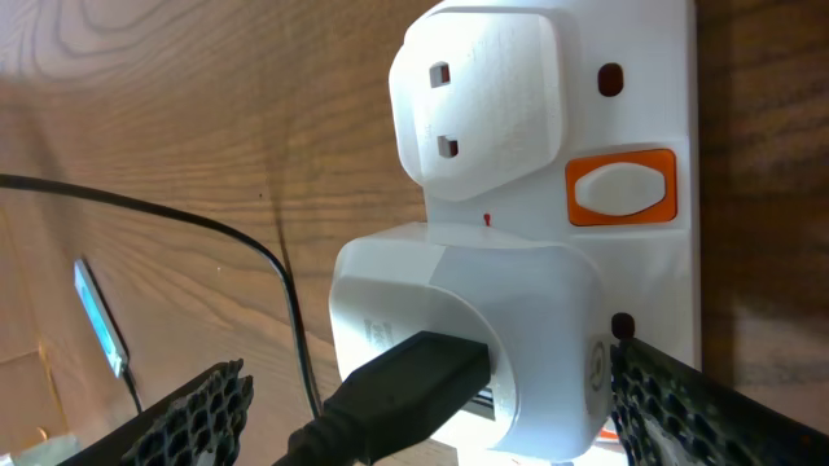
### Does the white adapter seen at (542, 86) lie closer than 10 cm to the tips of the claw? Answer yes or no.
yes

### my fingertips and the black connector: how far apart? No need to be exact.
3 cm

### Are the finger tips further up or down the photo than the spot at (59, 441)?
up

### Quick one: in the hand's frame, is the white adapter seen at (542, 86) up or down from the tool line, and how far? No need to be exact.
6 cm up

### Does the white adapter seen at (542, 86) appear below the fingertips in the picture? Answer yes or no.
no

